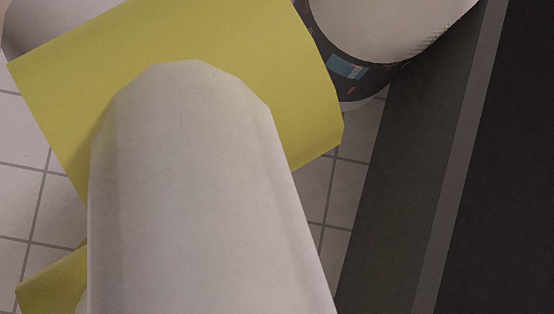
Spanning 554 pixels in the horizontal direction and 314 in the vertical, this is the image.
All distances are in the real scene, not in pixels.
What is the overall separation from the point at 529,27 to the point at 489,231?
6.46 inches

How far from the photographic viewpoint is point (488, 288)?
68.7cm

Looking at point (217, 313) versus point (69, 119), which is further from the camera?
point (69, 119)

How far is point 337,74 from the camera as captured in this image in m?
0.586

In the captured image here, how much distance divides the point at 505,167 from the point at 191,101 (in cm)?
44.9

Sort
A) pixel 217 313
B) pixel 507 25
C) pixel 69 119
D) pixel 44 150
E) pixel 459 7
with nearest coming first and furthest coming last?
1. pixel 217 313
2. pixel 69 119
3. pixel 459 7
4. pixel 44 150
5. pixel 507 25

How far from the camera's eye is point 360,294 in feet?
1.927

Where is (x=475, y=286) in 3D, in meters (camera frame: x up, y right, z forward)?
(-0.096, 0.149, 0.686)

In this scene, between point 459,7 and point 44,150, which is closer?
point 459,7

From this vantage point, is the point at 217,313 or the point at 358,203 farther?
the point at 358,203

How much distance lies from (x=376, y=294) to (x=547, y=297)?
0.682 ft

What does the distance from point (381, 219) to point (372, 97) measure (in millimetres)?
120

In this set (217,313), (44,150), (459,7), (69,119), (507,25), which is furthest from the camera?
(507,25)

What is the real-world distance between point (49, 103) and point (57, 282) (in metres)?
0.188

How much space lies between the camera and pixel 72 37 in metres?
0.342

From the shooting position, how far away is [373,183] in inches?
25.74

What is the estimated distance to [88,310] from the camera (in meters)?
0.262

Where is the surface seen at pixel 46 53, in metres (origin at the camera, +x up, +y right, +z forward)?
(0.038, -0.085, 0.338)

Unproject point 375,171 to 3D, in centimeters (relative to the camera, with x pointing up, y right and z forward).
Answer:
(-1.1, 7.1, 65.9)

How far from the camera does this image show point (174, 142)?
0.921 ft

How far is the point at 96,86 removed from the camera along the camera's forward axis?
322 mm

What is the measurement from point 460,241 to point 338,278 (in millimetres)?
97

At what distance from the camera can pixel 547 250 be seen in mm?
696
